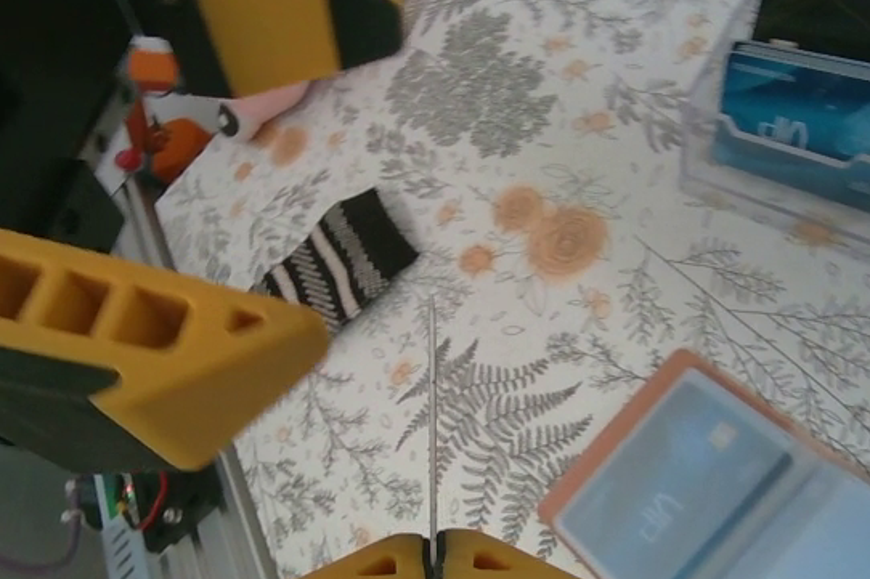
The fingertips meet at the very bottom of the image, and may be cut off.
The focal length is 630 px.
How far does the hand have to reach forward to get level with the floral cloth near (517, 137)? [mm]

343 mm

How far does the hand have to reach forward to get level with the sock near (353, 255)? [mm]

329 mm

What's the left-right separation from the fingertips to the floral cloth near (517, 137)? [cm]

Right: 5.3 cm

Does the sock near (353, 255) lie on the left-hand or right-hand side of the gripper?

Left

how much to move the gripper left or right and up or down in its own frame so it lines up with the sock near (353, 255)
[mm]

Left: 52 mm, then down: 65 mm

